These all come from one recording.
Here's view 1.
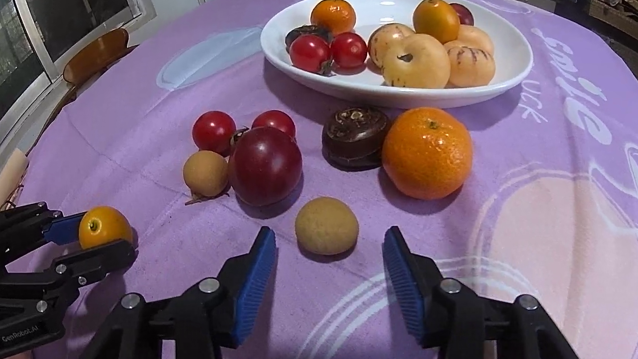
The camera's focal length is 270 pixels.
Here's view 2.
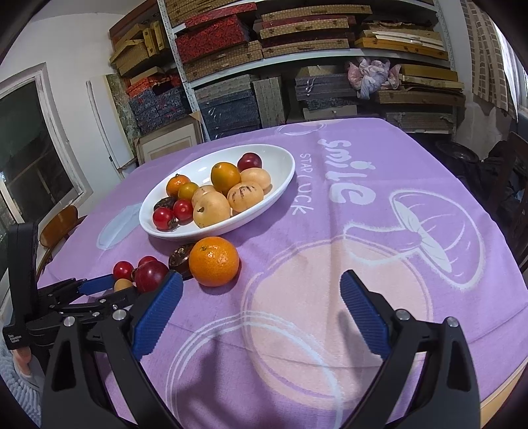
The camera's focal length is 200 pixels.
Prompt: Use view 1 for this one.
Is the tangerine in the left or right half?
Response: Right

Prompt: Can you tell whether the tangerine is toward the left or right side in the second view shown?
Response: Left

